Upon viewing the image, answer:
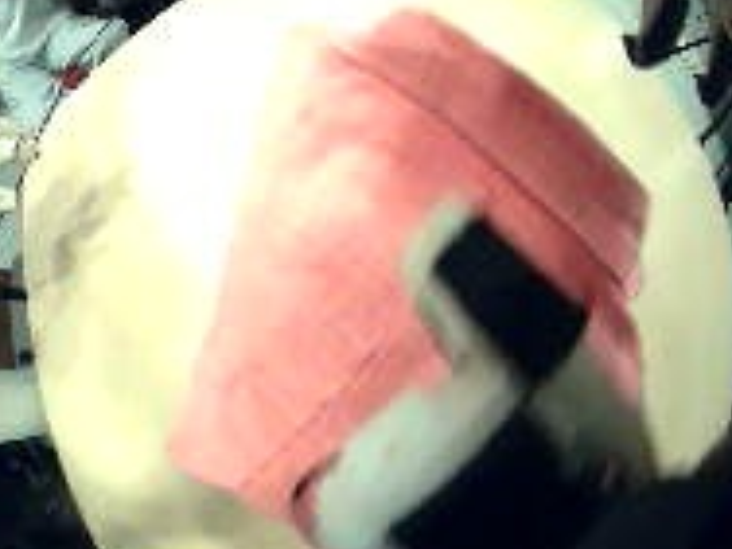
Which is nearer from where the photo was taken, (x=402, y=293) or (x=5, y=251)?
(x=402, y=293)

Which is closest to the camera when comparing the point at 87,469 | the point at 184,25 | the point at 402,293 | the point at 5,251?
the point at 402,293

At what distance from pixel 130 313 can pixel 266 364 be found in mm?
163

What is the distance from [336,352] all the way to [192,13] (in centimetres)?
39.5

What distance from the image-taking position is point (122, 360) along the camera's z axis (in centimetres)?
19.8

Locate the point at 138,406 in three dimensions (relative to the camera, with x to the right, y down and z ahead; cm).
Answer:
(-18.2, 12.6, 19.5)

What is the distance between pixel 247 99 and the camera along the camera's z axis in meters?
0.205

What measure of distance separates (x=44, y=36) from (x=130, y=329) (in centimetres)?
125.8

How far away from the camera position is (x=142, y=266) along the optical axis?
0.202 m

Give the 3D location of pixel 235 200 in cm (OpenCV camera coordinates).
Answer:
(-9.5, -5.5, 19.9)

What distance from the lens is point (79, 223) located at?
0.211 m

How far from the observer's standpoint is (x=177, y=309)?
19.9 centimetres

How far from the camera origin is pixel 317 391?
136 millimetres

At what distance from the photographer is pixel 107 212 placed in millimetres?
208

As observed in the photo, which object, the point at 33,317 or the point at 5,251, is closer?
the point at 33,317

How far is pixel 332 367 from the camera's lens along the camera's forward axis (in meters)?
0.136

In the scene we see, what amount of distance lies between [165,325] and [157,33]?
0.360 meters

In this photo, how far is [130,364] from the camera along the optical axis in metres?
0.198

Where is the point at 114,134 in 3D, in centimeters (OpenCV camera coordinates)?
(-26.4, -15.1, 21.5)

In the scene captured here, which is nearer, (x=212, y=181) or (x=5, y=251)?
(x=212, y=181)

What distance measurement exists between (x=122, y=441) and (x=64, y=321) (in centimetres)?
14.8

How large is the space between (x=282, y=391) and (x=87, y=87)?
1.536 ft

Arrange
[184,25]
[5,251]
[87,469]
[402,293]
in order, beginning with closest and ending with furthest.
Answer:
[402,293] < [87,469] < [184,25] < [5,251]
